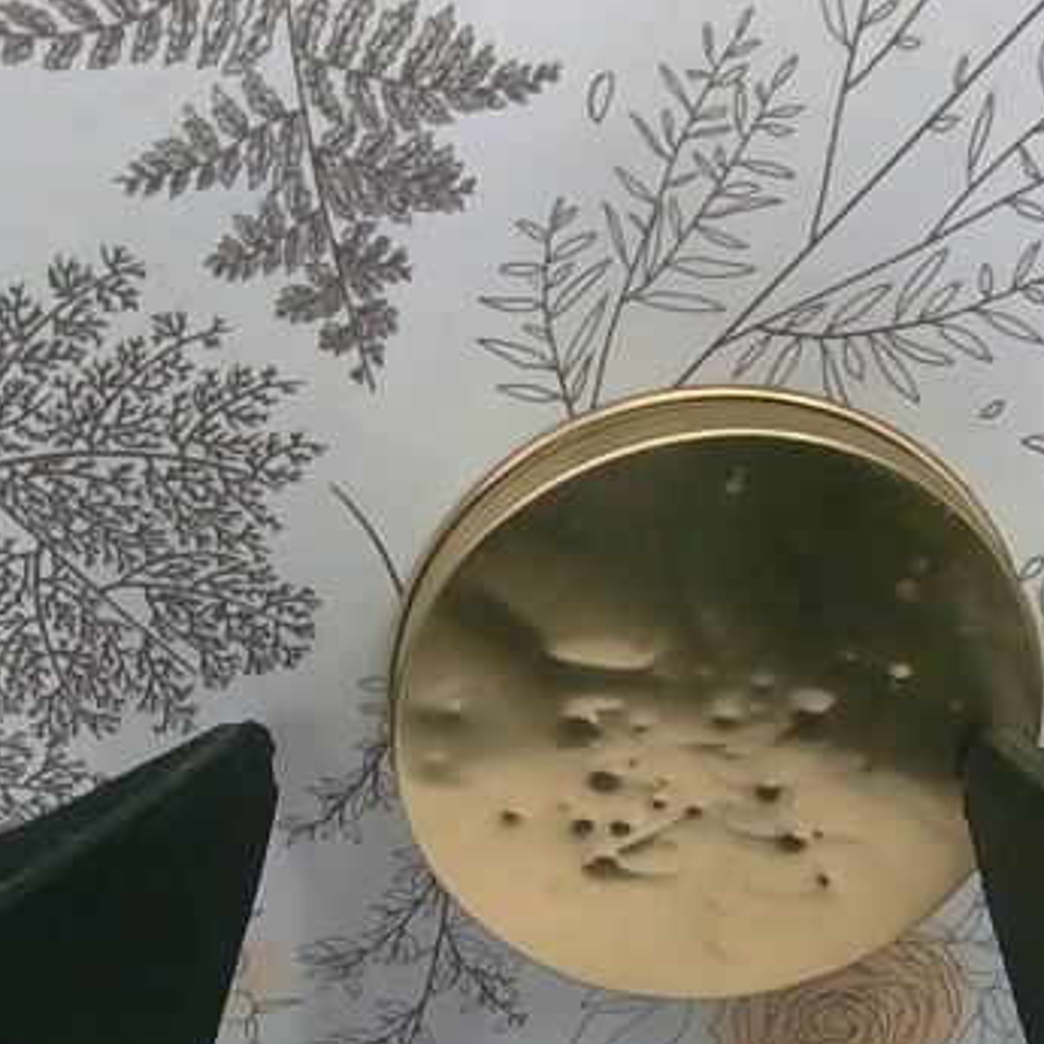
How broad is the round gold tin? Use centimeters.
8.0 centimetres
